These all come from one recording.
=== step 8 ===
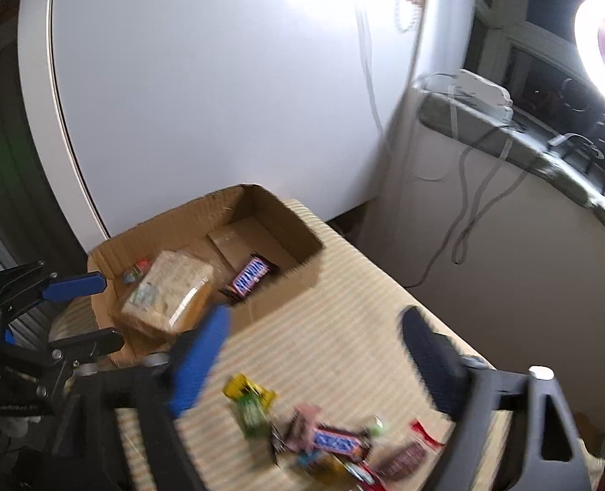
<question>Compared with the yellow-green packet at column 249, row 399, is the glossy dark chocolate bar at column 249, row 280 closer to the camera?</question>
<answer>no</answer>
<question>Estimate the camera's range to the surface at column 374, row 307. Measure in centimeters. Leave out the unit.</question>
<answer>30.3</answer>
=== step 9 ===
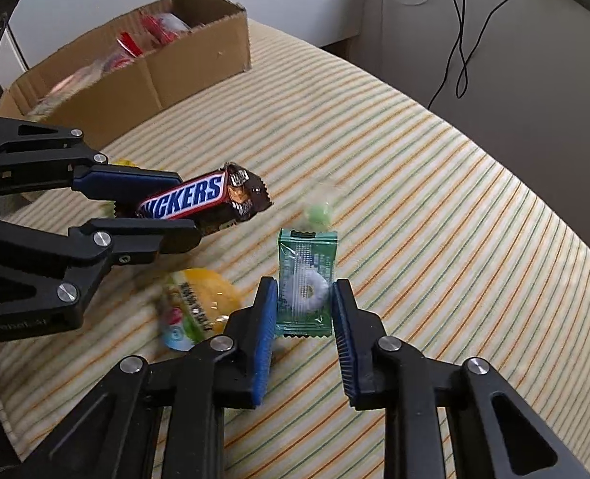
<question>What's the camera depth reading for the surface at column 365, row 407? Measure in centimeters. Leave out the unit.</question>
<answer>7.0</answer>
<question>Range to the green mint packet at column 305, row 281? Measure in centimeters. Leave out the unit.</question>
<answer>11.9</answer>
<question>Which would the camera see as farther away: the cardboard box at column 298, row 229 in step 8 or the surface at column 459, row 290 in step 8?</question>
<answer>surface at column 459, row 290 in step 8</answer>
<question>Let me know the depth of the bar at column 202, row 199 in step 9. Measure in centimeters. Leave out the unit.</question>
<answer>13.1</answer>
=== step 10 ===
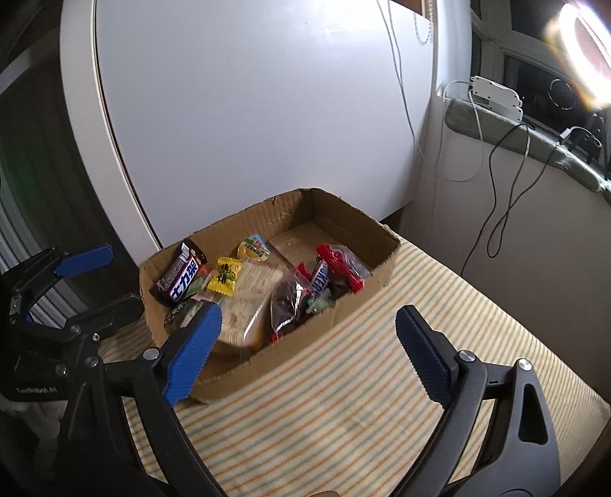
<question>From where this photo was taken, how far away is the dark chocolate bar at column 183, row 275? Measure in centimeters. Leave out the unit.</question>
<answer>23.8</answer>
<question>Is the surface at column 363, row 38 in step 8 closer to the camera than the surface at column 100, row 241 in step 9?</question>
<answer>no</answer>
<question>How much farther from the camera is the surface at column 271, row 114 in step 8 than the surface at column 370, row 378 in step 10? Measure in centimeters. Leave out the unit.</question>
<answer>15.1</answer>
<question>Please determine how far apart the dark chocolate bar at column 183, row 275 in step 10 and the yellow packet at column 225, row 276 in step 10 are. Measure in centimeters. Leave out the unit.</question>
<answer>5.9</answer>
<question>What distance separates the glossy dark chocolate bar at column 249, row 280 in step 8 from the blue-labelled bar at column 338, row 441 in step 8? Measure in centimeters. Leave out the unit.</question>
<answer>19.5</answer>
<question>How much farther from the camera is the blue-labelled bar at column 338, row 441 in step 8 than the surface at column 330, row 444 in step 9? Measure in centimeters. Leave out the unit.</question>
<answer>6.6</answer>
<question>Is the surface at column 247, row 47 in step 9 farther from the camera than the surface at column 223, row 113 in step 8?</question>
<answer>no</answer>
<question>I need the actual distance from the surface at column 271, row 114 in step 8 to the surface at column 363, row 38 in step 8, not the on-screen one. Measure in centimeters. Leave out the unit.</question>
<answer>21.4</answer>
